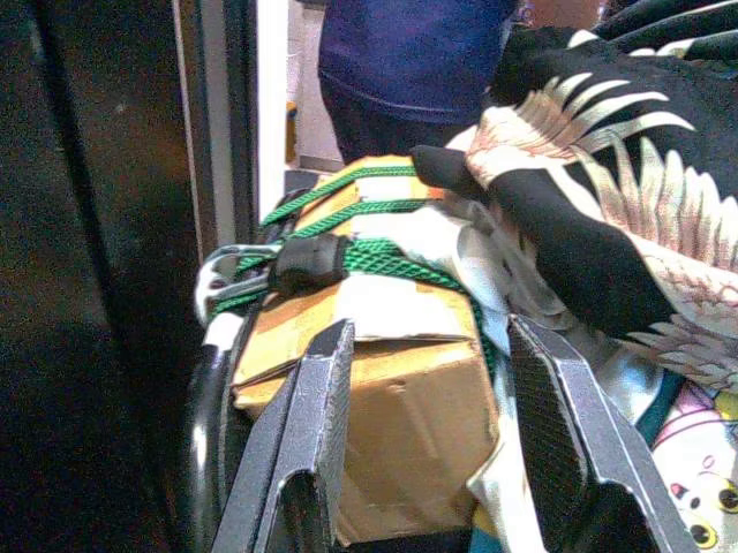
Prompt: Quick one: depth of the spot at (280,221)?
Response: about 32.0 cm

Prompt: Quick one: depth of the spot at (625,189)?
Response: about 16.3 cm

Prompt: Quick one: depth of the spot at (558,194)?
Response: about 17.4 cm

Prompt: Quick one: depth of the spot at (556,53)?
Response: about 18.8 cm

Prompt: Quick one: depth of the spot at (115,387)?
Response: about 22.1 cm

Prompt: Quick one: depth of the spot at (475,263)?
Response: about 21.1 cm

